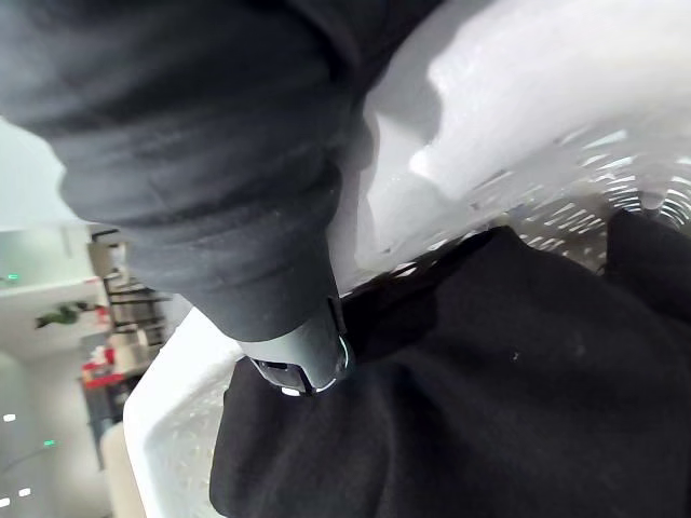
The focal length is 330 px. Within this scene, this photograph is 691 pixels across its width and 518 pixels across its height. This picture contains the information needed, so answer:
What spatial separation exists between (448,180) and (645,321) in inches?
3.28

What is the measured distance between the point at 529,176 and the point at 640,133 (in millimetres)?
39

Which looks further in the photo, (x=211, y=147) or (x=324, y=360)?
(x=324, y=360)

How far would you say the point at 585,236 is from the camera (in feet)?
0.561

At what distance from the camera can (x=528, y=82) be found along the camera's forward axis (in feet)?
0.211

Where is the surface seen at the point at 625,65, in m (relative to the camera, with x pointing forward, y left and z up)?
(0.066, -0.059, 0.042)

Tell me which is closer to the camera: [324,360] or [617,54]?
[617,54]

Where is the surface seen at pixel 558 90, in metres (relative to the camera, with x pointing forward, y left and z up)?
(0.066, -0.045, 0.037)

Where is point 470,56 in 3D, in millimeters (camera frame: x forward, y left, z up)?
(61, -25, 40)

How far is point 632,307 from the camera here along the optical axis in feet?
0.341

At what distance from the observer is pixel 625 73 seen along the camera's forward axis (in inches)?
2.64

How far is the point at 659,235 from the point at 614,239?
1.8 centimetres

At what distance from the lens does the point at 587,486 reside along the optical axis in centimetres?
8.1

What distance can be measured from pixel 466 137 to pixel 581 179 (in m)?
0.066

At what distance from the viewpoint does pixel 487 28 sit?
5.8 centimetres

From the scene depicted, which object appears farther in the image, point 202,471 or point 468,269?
point 202,471

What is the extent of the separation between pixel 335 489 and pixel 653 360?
0.330 feet

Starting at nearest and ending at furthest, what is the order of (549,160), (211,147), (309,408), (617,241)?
(211,147)
(549,160)
(309,408)
(617,241)

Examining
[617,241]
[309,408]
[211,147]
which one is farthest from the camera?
[617,241]

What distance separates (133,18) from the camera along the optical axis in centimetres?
3.8

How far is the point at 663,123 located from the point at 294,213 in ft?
0.339

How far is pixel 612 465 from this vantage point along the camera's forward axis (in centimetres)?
8.3

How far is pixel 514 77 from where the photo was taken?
6.3 centimetres
